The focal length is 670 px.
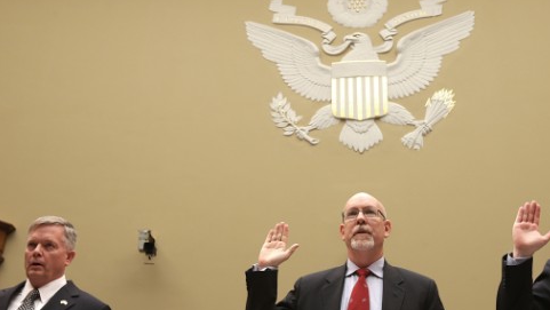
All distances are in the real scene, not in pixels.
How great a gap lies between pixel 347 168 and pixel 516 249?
289 centimetres

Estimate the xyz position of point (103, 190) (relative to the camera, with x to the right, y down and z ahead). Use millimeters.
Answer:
(-1370, 285, 5417)

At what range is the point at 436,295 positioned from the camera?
2.63m

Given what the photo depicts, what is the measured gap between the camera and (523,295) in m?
2.36

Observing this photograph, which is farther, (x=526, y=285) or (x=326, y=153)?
(x=326, y=153)

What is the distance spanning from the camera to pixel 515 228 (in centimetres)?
240

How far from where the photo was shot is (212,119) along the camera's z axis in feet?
18.1

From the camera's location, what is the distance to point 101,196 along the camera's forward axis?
5.40 m

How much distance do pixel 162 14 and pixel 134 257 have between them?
6.90 feet

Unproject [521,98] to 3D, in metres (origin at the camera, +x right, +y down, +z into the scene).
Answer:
(1.97, -0.45, 5.24)

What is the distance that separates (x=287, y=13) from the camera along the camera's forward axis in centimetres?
575

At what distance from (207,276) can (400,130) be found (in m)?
1.89

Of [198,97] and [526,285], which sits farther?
[198,97]

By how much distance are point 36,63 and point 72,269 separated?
1817mm

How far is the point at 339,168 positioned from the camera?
5.25 m

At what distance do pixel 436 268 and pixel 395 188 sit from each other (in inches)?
27.0

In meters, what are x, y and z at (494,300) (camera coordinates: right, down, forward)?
(1.60, 1.06, 4.76)

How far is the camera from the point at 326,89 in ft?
18.0

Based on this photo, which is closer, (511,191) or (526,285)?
(526,285)

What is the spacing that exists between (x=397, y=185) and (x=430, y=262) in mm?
640

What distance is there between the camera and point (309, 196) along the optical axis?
5224mm
